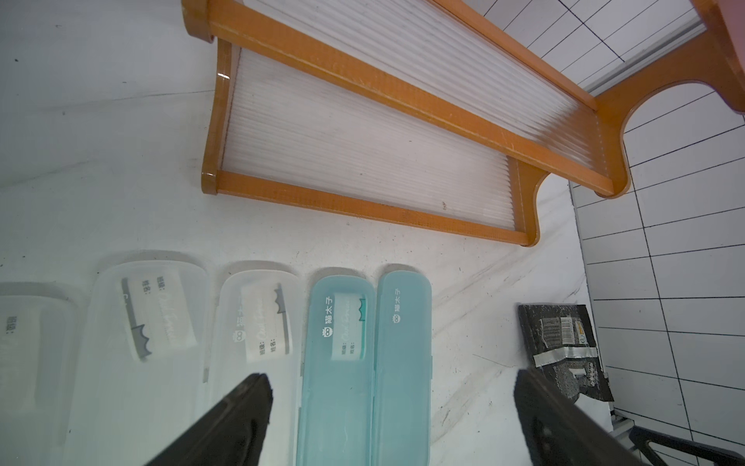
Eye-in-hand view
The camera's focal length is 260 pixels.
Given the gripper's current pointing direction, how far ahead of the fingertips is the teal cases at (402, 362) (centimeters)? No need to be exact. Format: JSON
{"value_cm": 15}
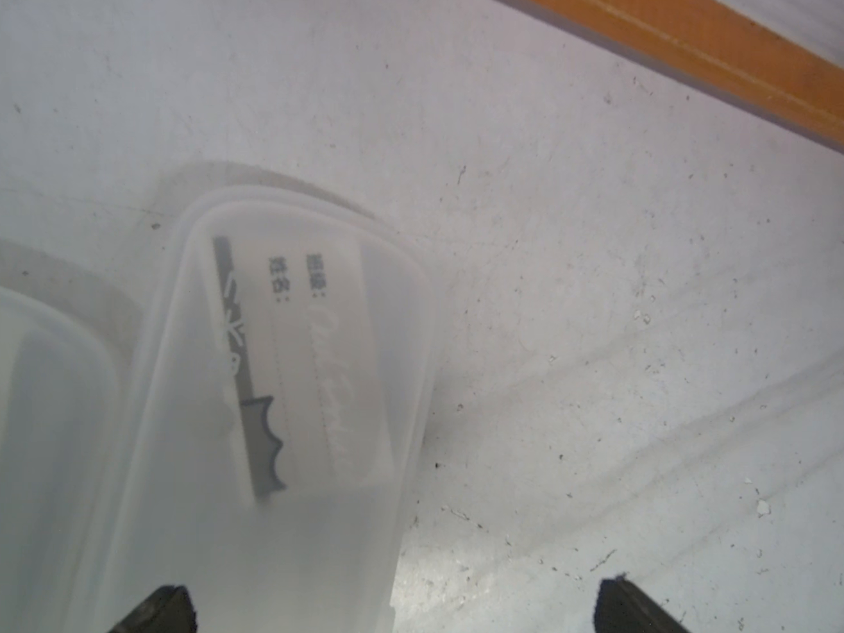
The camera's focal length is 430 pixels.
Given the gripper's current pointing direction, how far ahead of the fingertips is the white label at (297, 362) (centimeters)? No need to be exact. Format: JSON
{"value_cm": 4}
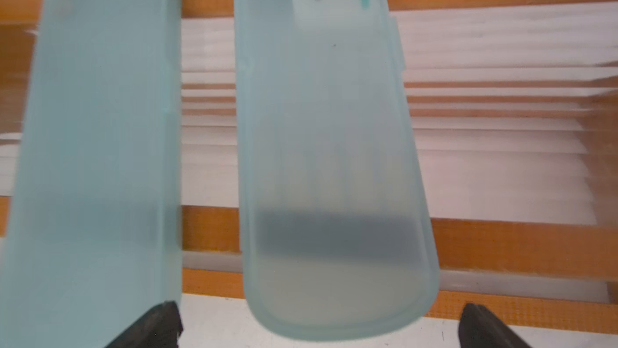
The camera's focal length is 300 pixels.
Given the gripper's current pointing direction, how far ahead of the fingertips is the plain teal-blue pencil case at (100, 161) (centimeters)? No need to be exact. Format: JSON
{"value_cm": 5}
